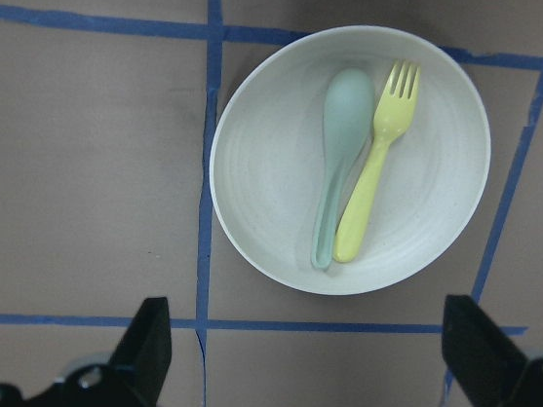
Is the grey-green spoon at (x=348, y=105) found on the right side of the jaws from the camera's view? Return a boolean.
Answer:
true
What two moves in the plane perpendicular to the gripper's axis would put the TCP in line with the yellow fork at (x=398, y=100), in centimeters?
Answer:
It's 7.0 centimeters to the right and 7.1 centimeters up in the gripper's frame.
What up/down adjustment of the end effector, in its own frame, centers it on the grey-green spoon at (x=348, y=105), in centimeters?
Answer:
Move 6.8 centimeters up.
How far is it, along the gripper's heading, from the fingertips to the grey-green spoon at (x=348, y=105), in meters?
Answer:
0.174 meters.
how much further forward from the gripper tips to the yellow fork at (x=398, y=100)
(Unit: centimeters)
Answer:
17.1 centimeters or so.
